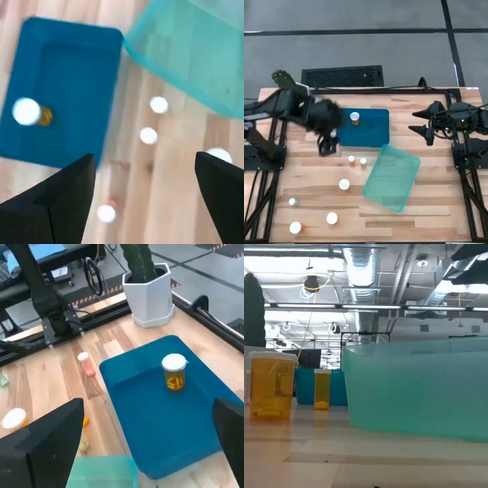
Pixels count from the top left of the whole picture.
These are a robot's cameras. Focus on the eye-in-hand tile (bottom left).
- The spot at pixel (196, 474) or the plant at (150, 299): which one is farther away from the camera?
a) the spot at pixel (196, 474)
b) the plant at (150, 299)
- b) the plant at (150, 299)
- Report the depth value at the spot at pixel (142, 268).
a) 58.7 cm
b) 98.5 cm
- a) 58.7 cm
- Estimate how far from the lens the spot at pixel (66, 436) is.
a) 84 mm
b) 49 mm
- a) 84 mm
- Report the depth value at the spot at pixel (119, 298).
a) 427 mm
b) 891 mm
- b) 891 mm
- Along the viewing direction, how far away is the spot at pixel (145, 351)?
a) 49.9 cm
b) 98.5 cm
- a) 49.9 cm
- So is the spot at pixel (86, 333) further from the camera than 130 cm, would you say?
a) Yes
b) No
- b) No
